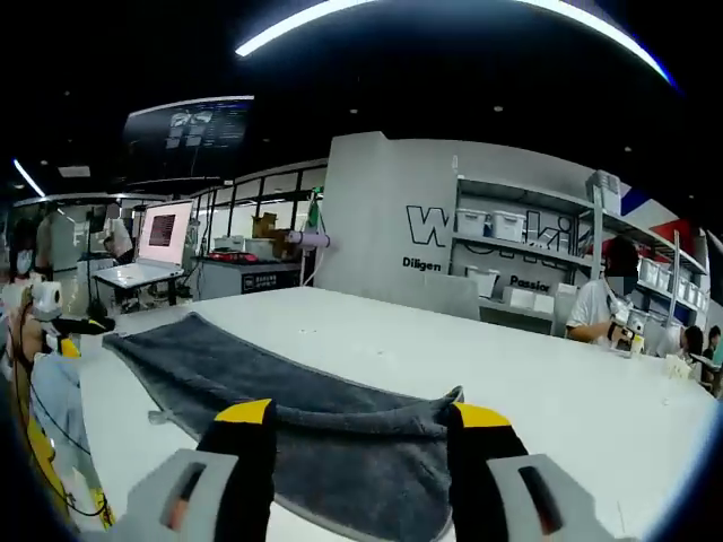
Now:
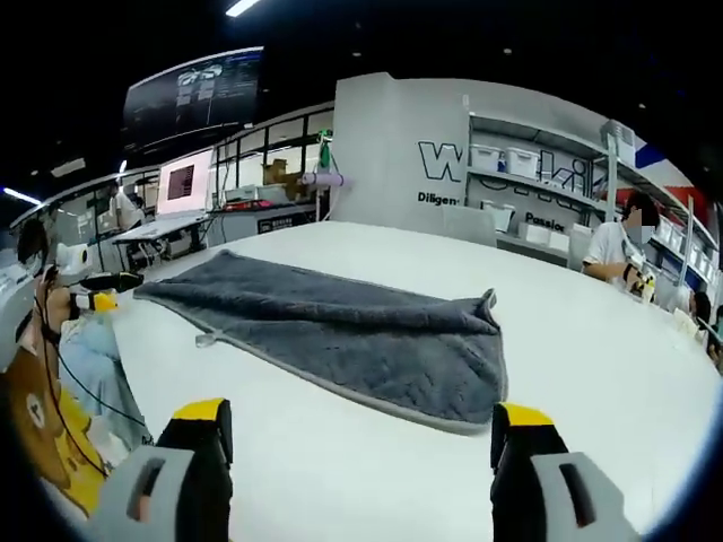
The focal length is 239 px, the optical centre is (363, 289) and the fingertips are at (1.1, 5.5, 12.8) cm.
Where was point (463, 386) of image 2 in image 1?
[408, 505]
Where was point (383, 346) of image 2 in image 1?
[329, 455]
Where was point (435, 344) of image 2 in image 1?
[386, 456]
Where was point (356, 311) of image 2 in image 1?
[302, 416]
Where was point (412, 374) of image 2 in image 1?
[356, 489]
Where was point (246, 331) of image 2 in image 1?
[194, 419]
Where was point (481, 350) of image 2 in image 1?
[438, 461]
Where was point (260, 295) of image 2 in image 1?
[210, 381]
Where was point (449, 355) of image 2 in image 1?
[399, 468]
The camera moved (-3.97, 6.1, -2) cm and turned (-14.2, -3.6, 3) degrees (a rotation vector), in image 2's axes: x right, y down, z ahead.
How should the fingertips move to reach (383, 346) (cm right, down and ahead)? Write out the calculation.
Match in image 1: (329, 455)
Lens distortion: too large to triangulate
Depth by eye ≈ 28.2 cm
Right of the camera ≈ 2.5 cm
Down from the camera ≈ 6.9 cm
From the fingertips = (right, down, depth) - fingertips = (2.5, 6.9, 28.2) - (1.1, 5.5, 12.8) = (1.4, 1.4, 15.4) cm
Between the fingers? no
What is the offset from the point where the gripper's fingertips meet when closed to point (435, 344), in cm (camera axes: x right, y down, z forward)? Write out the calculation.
Match in image 1: (386, 456)
Lens distortion: too large to triangulate
Depth by eye ≈ 28.8 cm
Right of the camera ≈ 9.2 cm
Down from the camera ≈ 7.1 cm
From the fingertips = (right, down, depth) - fingertips = (9.2, 7.1, 28.8) - (1.1, 5.5, 12.8) = (8.1, 1.6, 16.0) cm
Between the fingers? no
